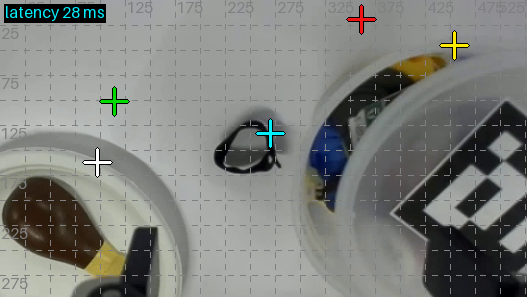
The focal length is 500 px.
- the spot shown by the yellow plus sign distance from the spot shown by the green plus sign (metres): 0.18
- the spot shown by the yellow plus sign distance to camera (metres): 0.27
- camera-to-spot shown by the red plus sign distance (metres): 0.26
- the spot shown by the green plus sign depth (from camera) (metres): 0.27
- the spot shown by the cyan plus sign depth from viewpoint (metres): 0.28
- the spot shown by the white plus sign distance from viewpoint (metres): 0.26
